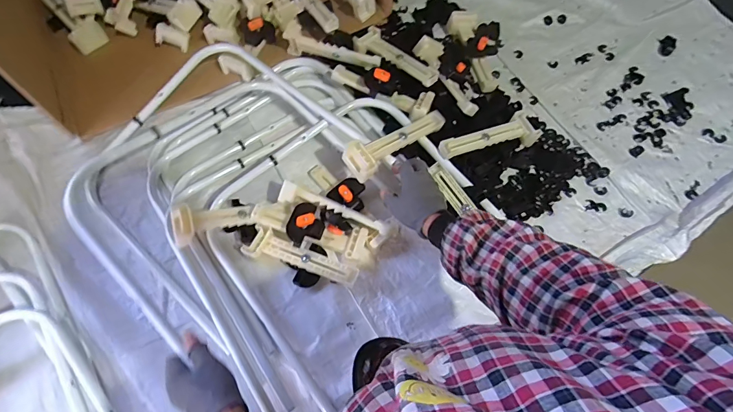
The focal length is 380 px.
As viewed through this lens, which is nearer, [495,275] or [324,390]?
[495,275]

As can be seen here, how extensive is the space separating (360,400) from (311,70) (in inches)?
27.57

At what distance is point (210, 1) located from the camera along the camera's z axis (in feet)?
2.619

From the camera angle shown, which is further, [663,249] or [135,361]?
[663,249]

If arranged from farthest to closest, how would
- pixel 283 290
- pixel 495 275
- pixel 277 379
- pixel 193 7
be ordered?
pixel 193 7, pixel 283 290, pixel 277 379, pixel 495 275

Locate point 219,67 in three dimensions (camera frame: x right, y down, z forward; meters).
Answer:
(-0.309, -0.290, 0.802)

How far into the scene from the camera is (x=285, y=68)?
2.649 feet

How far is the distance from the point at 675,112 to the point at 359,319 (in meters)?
0.790

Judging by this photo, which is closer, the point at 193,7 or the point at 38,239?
the point at 38,239

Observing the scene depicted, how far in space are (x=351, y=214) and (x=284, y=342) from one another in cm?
23.0

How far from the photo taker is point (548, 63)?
853mm

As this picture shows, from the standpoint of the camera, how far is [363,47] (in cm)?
80.0

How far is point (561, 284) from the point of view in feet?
1.219

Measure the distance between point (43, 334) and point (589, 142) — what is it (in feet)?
3.335

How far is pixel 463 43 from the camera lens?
2.777 feet

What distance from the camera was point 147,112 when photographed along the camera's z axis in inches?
29.76

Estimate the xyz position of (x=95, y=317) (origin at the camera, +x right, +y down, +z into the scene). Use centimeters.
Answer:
(-44.0, 18.1, 62.1)

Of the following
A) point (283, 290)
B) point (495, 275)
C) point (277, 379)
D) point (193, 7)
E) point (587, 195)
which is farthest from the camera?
point (193, 7)

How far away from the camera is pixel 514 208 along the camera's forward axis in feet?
2.318

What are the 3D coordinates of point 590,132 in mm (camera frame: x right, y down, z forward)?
(460, -151, 785)

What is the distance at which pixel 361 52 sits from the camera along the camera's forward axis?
2.631 feet

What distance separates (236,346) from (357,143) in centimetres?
37.0

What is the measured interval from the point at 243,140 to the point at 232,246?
0.746 feet
